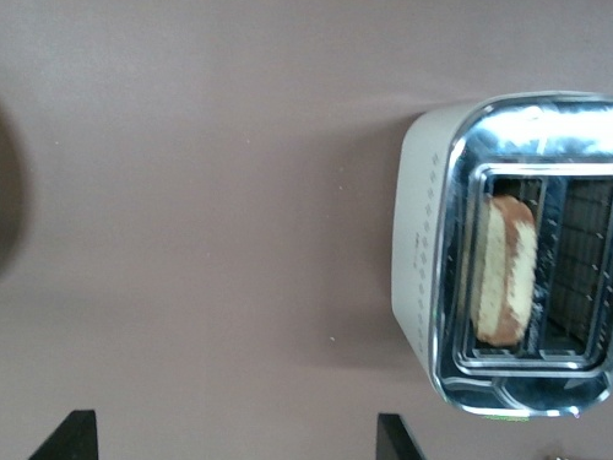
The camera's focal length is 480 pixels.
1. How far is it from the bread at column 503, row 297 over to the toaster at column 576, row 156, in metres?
0.111 metres
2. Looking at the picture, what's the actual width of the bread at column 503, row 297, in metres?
0.042 metres
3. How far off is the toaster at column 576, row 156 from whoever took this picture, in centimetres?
32.8 centimetres
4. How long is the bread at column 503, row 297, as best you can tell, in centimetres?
11.5 centimetres
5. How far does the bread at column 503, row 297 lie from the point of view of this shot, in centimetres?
35.2 centimetres
